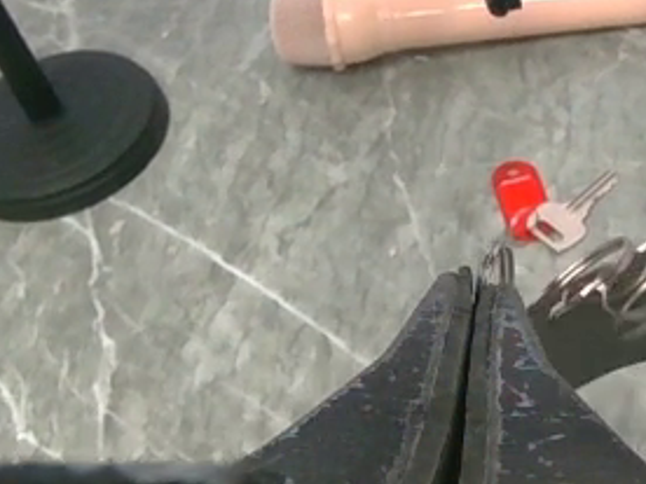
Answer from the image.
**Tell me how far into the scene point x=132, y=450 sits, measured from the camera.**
43.0 centimeters

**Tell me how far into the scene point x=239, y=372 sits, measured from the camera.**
44.0 centimeters

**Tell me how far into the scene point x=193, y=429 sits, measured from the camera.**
42.9 centimeters

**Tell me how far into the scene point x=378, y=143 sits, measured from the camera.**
50.5 centimeters

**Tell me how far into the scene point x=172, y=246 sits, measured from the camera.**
49.4 centimeters

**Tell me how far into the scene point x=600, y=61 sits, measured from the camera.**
50.7 centimeters

